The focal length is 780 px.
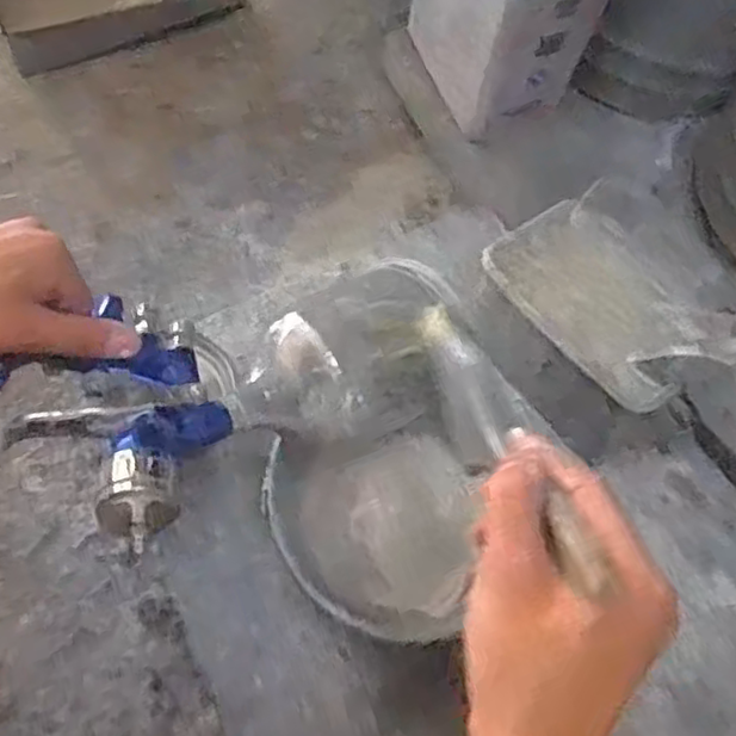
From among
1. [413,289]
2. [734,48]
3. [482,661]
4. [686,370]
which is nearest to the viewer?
[482,661]

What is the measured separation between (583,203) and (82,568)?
47.7 cm

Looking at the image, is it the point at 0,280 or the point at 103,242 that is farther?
the point at 103,242

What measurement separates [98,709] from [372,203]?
0.50 metres

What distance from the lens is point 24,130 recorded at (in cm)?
79.4

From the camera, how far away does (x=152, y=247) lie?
2.424ft

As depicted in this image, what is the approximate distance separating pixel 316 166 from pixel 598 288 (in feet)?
1.25

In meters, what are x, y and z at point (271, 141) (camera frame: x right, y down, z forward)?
(-0.108, -0.254, 0.828)

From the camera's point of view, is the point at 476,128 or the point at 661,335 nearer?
the point at 661,335

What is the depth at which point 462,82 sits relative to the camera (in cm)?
67.2

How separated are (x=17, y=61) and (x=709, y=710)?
867 millimetres

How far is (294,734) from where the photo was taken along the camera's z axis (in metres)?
0.52

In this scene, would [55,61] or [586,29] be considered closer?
[586,29]

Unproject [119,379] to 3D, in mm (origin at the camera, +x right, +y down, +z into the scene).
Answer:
(-129, 4, 403)

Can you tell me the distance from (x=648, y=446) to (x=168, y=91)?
0.61 m

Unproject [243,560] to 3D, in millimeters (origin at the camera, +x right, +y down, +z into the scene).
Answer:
(-88, 128, 563)

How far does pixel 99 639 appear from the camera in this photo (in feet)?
1.97

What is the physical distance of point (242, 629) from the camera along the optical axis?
21.48 inches

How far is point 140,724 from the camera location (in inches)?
22.63

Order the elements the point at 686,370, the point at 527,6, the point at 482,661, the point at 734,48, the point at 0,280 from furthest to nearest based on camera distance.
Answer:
the point at 734,48, the point at 527,6, the point at 686,370, the point at 0,280, the point at 482,661

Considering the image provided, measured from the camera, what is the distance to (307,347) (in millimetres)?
426

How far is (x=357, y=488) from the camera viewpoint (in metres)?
0.56

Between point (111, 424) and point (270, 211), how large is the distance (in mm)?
439
